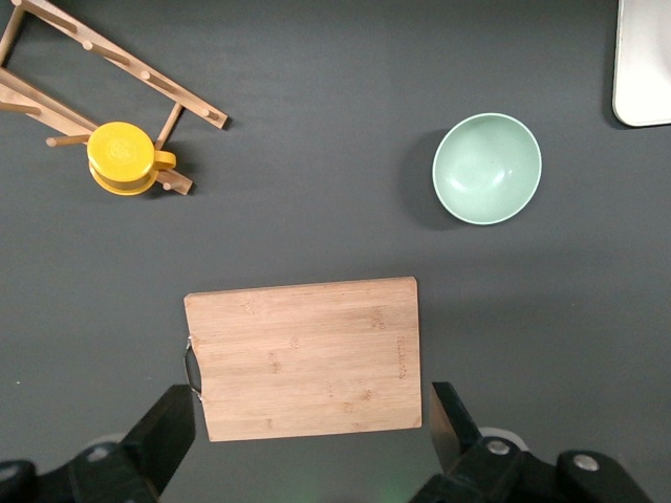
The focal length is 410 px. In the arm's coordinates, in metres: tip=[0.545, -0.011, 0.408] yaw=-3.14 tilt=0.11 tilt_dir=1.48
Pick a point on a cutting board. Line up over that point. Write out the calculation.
Cutting board: at (301, 361)
Going straight down, the gripper lands at: (334, 242)
Gap right in the image ≈ -0.051 m
Gap up in the image ≈ -0.173 m
Image right, in the arm's axes = (cos(yaw), sin(yaw)) = (cos(-3.14), sin(-3.14)) = (-1.000, -0.002)
Image up, in the arm's axes = (-sin(yaw), cos(yaw)) = (0.002, -1.000)
Move = gap right * image right + gap up * image up = -0.051 * (-1.000, -0.002) + (-0.173) * (0.002, -1.000) = (0.051, 0.173) m
Goal = tip + move = (0.545, -0.011) + (0.051, 0.173) = (0.596, 0.162) m
Length of the move = sqrt(0.051^2 + 0.173^2) = 0.180 m
Lined up before moving (within 0.02 m)? 0.180 >= 0.02, so no
